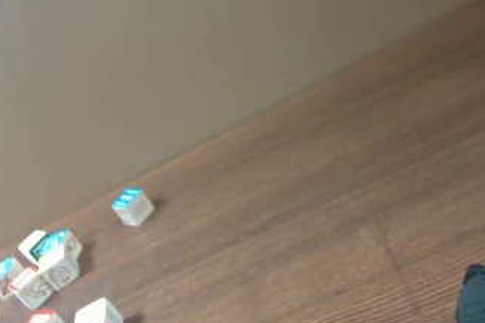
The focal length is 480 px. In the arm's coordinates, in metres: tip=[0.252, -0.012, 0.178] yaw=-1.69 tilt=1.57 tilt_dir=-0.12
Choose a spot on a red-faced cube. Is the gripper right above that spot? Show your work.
Red-faced cube: at (100, 322)
Spot straight below the gripper: below the image
Gap right in the image ≈ -0.197 m
Gap up in the image ≈ 0.203 m
Image right, in the arm's axes = (cos(yaw), sin(yaw)) = (cos(-1.69), sin(-1.69)) = (-0.119, -0.993)
Image up, in the arm's axes = (-sin(yaw), cos(yaw)) = (0.993, -0.119)
Move = gap right · image right + gap up · image up = -0.197 · (-0.119, -0.993) + 0.203 · (0.993, -0.119) = (0.225, 0.171) m
Goal = tip + move = (0.252, -0.012) + (0.225, 0.171) = (0.477, 0.159) m
Length of the move = √(0.225² + 0.171²) = 0.283 m
Lined up (within 0.02 m)? 0.283 ≥ 0.02, so no
